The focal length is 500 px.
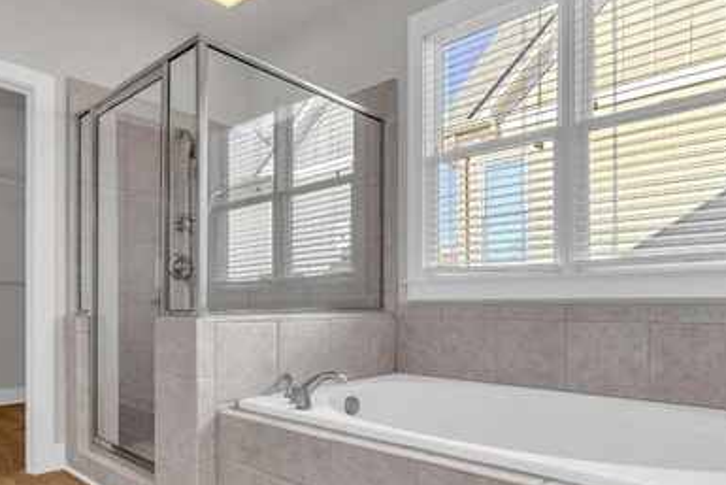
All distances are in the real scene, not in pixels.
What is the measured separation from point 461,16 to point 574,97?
72 centimetres

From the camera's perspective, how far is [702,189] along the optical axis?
1.81 meters

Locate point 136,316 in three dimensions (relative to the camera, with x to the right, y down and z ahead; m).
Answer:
(-1.03, 0.34, 2.23)

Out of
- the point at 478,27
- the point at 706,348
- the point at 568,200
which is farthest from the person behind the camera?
the point at 478,27

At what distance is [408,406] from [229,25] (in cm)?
258

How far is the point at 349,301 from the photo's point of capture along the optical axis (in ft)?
8.24

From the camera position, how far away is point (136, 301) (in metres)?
2.25

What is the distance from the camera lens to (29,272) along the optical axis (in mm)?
2469

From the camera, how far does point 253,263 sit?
7.00 feet

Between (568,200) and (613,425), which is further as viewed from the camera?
(568,200)

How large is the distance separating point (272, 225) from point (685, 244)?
160 centimetres

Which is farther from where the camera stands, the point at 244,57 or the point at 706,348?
the point at 244,57

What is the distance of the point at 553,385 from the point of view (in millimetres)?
2045

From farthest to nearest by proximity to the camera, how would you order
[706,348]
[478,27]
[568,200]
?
[478,27] > [568,200] > [706,348]

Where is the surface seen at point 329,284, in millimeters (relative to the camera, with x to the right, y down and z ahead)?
(-167, 212, 2432)

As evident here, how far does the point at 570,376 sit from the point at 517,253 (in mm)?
555

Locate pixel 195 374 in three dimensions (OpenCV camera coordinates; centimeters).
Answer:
(-60, 47, 173)

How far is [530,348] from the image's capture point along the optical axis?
6.98 ft

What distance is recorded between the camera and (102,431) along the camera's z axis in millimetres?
2359

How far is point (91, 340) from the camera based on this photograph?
2.51m

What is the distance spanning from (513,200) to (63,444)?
2.54 meters

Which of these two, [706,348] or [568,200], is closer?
[706,348]

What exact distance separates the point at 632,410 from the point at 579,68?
1342mm
